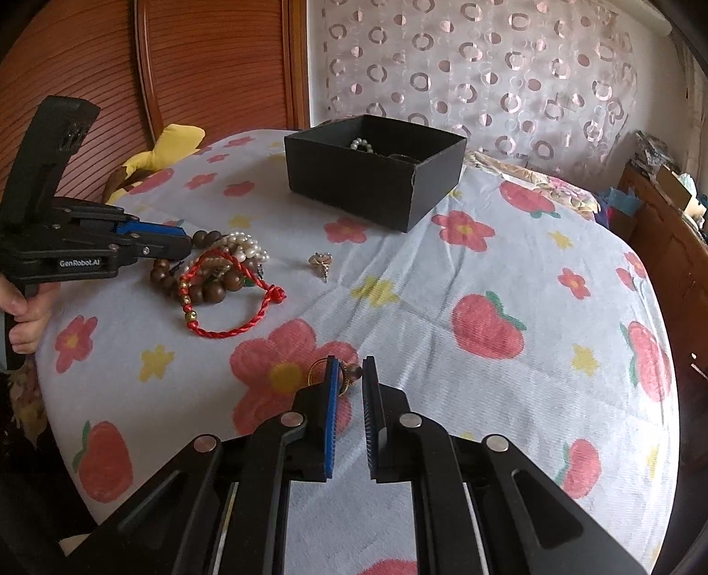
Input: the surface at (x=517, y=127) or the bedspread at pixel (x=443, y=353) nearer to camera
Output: It's the bedspread at pixel (x=443, y=353).
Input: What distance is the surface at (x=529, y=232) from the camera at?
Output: Close to 22.6 centimetres.
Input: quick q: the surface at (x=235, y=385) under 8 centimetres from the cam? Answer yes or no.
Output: no
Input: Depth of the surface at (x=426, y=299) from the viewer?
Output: I'd say 16.7 centimetres.
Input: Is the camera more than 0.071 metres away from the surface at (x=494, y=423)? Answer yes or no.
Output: yes
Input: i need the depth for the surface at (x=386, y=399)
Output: Maybe 8.9 centimetres.
